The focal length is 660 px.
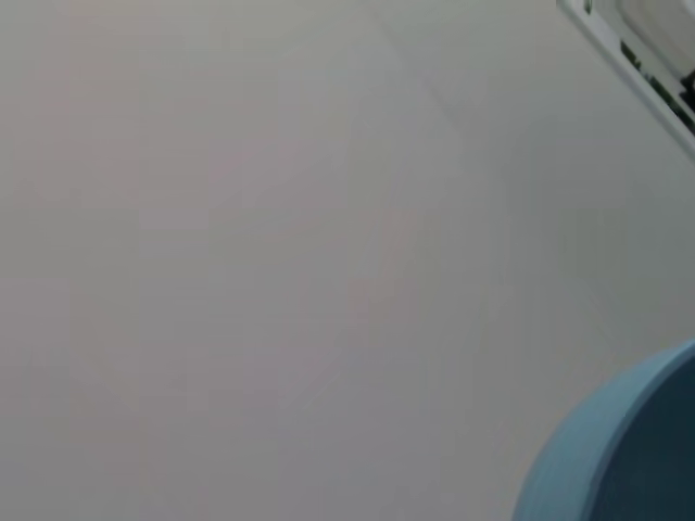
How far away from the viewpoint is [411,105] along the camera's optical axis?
0.643 metres

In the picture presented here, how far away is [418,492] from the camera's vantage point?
0.427 m

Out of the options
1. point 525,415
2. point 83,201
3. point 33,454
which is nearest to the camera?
point 33,454

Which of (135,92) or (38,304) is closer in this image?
(38,304)

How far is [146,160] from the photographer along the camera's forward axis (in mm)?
442

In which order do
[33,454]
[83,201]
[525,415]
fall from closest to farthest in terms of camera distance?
[33,454] → [83,201] → [525,415]

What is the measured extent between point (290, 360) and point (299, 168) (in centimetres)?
16.3

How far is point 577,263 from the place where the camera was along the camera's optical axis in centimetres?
67.5

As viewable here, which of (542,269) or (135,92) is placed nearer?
(135,92)

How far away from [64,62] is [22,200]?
0.116m

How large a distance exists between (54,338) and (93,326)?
21 millimetres

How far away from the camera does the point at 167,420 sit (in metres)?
0.364

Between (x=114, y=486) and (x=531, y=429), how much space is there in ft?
1.037

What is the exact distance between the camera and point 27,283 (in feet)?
1.190

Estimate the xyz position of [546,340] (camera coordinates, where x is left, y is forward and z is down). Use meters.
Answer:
(-0.180, 0.580, 0.067)

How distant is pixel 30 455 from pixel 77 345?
0.202 feet

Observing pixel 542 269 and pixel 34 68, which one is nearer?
pixel 34 68

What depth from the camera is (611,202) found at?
789 mm

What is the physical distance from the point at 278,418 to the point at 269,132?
8.96 inches

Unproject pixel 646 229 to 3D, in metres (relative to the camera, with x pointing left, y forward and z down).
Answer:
(-0.369, 0.804, -0.041)

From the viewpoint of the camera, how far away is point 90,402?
13.72 inches

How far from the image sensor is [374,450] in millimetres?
426

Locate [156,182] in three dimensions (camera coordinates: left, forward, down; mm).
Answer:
(121, 438, -53)
